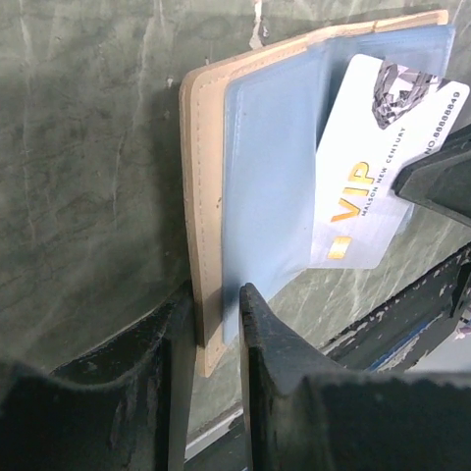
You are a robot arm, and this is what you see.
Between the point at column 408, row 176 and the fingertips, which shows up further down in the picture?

the fingertips

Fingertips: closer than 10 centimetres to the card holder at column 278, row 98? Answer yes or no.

yes

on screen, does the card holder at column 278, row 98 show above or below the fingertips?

above

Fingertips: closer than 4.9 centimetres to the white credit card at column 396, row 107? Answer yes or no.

no

